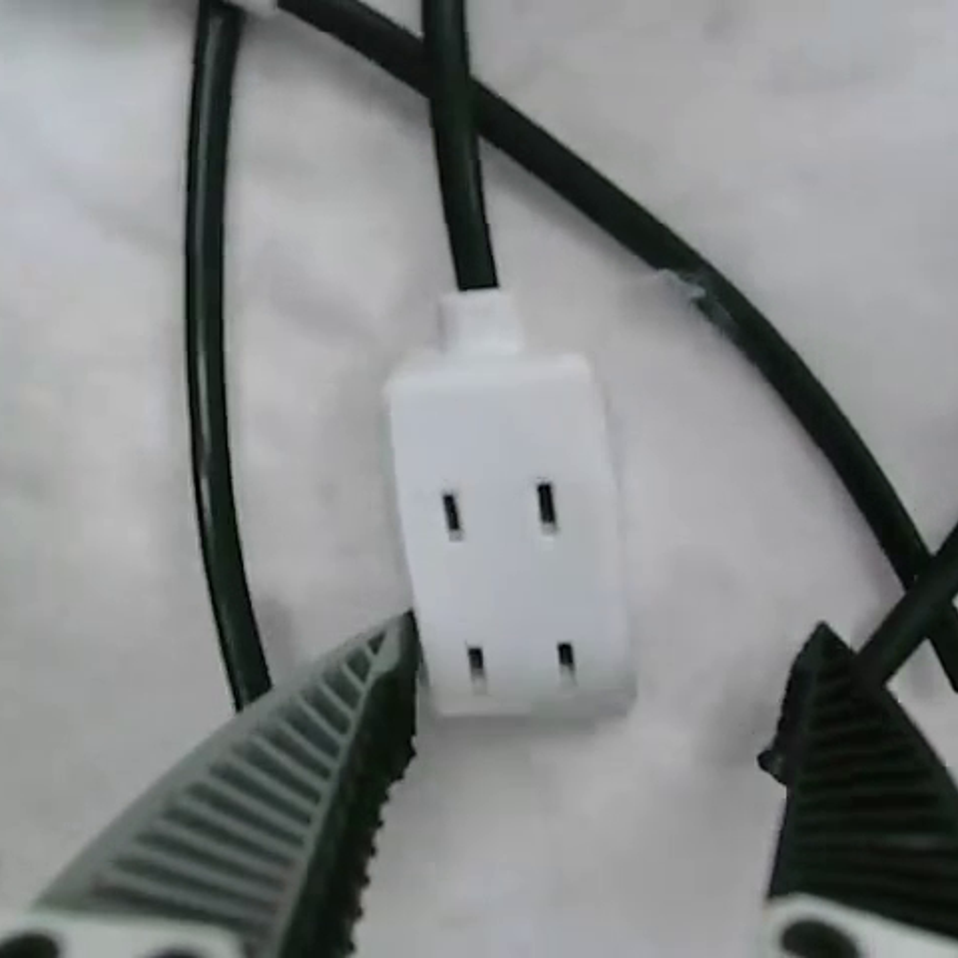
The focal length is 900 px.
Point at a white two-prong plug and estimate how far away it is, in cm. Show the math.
Position in the image: (499, 430)
Edges: (487, 292), (528, 713)
Size in pixels = √((528 − 487)² + (713 − 292)²) = 423 px
True size ≈ 6.2 cm
Distance from the camera = focal length × true size / size in pixels = 900 × 6.2 / 423 = 13.2 cm
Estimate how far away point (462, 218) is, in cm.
11.7
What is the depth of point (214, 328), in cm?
12.5
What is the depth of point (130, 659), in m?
0.146
